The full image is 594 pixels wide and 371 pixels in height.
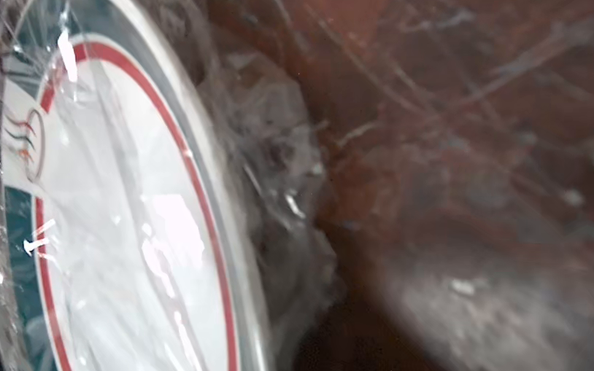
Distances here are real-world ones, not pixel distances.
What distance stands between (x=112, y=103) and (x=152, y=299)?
5.3 centimetres

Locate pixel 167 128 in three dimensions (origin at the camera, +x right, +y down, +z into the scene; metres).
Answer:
(-0.031, -0.013, 0.113)

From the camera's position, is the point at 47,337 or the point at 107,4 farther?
the point at 47,337

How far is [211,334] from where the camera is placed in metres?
0.115

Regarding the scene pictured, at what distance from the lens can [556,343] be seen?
7.8 cm

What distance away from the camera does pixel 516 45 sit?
2.90 inches

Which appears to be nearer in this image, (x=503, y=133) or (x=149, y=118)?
(x=503, y=133)

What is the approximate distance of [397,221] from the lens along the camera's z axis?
0.299 ft

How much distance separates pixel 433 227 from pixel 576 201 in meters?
0.020

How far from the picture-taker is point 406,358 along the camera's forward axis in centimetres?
9.5

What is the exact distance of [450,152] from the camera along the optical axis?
82 mm

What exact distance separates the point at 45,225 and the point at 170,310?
9.1 cm

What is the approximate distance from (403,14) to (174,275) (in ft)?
0.257

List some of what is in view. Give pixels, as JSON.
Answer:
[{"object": "plastic wrap", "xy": [271, 131]}]

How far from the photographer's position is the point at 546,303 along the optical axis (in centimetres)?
7.8

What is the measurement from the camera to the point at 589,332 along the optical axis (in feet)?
0.246

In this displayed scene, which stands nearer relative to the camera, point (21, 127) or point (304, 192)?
point (304, 192)

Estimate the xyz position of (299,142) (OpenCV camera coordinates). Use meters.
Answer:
(0.000, -0.008, 0.102)
